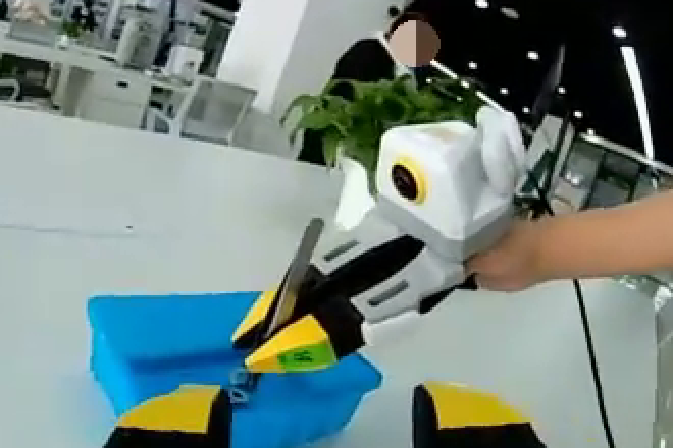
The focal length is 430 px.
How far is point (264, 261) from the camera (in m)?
0.52
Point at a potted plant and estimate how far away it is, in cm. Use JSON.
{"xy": [347, 113], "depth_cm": 73.8}
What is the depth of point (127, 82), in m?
2.40
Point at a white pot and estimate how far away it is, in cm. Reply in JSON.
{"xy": [353, 182], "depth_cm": 80.3}
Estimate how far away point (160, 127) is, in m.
2.58
